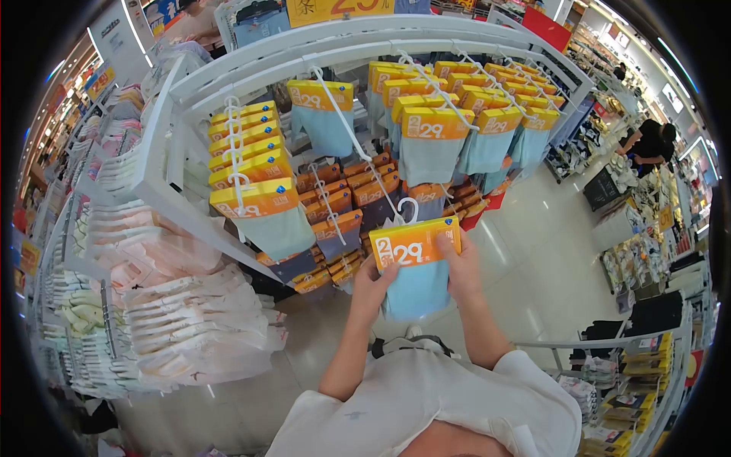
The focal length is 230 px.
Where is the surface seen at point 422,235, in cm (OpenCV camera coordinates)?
(7.7, -0.2, 34.2)

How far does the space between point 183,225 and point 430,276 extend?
412mm

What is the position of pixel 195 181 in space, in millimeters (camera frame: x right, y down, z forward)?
(-578, -183, 597)

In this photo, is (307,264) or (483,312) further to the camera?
(307,264)

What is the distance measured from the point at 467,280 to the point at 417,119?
29.1 centimetres

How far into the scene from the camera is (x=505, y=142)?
0.500m

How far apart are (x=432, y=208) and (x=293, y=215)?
46.9cm

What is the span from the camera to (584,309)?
68.07 inches

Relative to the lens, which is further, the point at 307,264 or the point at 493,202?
the point at 493,202

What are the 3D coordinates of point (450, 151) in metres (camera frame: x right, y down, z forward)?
(0.167, -0.179, 0.449)

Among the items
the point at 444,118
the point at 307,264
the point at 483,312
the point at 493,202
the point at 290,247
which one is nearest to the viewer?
the point at 483,312

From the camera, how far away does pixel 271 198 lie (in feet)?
1.050

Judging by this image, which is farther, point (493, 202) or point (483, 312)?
point (493, 202)

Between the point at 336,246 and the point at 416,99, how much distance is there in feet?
1.538

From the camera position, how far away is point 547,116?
1.442 feet

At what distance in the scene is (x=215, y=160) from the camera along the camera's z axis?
32.2cm

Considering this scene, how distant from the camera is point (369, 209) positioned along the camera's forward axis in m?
0.713

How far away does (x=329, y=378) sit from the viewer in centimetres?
38.0

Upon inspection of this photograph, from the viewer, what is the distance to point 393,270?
1.175 feet

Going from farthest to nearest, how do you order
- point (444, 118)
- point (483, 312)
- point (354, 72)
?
point (354, 72), point (444, 118), point (483, 312)

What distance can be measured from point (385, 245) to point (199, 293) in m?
0.519

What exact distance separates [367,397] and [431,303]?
19.5 centimetres

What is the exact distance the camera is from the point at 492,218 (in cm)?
181.6
